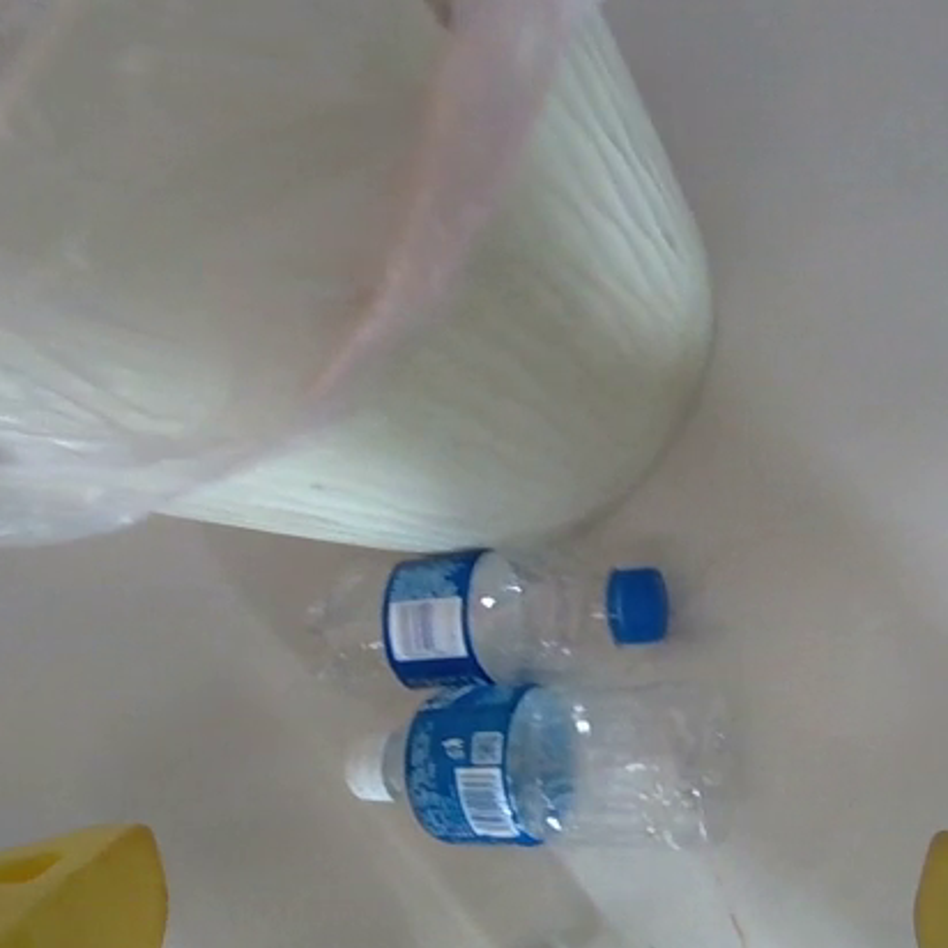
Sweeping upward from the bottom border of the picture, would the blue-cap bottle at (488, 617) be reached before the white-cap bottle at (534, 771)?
No.
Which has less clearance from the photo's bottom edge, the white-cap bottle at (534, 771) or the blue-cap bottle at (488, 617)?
The white-cap bottle.
